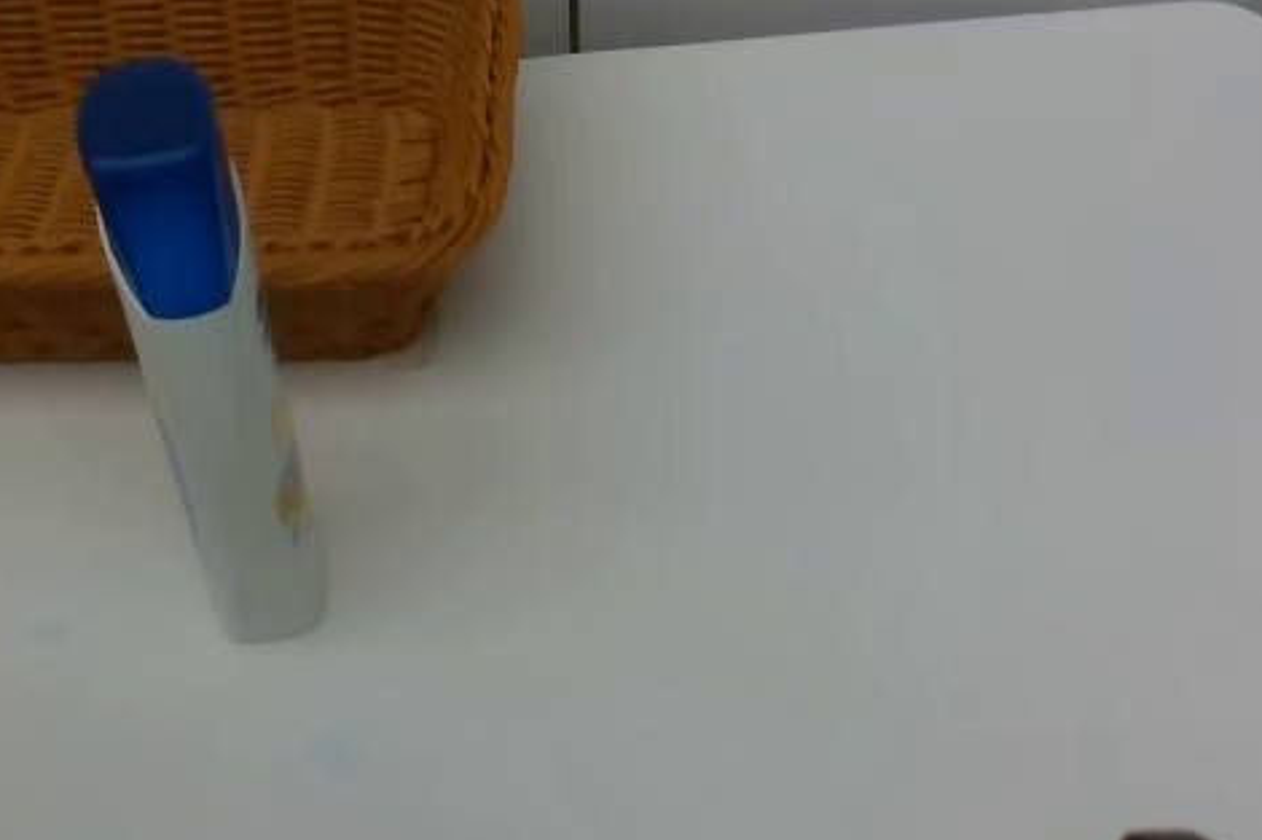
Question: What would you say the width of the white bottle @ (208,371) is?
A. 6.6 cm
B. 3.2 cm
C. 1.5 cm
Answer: B

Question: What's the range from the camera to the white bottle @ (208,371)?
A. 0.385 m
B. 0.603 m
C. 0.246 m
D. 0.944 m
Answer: A

